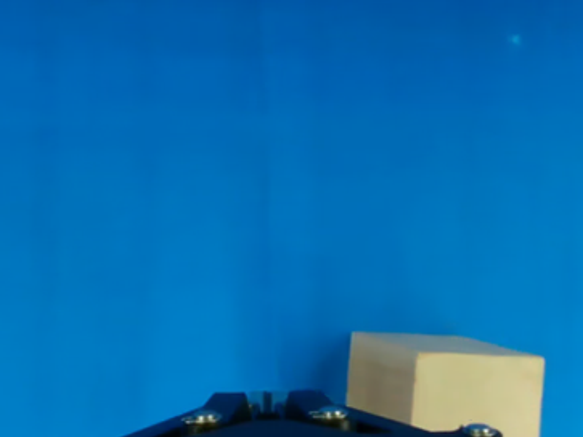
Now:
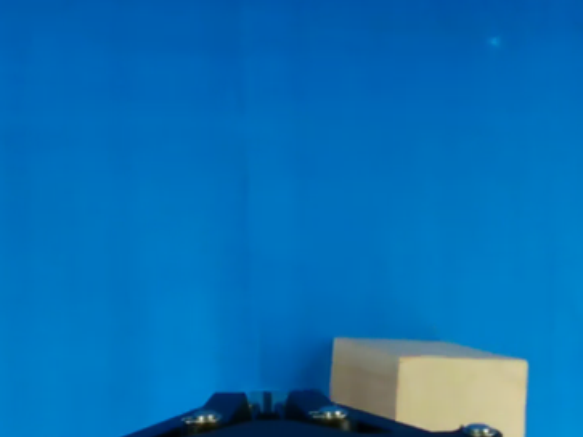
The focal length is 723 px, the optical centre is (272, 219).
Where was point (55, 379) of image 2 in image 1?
[82, 374]
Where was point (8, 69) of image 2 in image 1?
[36, 75]
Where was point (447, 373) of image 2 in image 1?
[463, 370]
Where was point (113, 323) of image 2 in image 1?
[137, 320]
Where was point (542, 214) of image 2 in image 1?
[559, 212]
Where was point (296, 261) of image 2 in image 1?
[315, 259]
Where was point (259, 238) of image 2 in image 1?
[279, 237]
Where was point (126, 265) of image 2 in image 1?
[149, 264]
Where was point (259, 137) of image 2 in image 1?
[278, 138]
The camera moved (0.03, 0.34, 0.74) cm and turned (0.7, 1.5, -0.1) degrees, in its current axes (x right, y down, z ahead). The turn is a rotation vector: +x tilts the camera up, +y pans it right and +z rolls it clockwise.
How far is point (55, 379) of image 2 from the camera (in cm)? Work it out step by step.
In image 1: (82, 374)
Lens distortion: small
With the camera's turn undone = (82, 374) rotated by (-0.7, -1.5, 0.1) degrees = (61, 384)
Shift in x = 61 − 55 = 6 px, too small to triangulate
Depth ≈ 28.9 cm
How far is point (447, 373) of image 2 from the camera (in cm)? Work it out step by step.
In image 1: (463, 370)
Lens distortion: small
With the camera's turn undone = (463, 370) rotated by (-0.7, -1.5, 0.1) degrees = (443, 379)
Shift in y = 379 − 373 = 6 px, too small to triangulate
Depth ≈ 28.4 cm
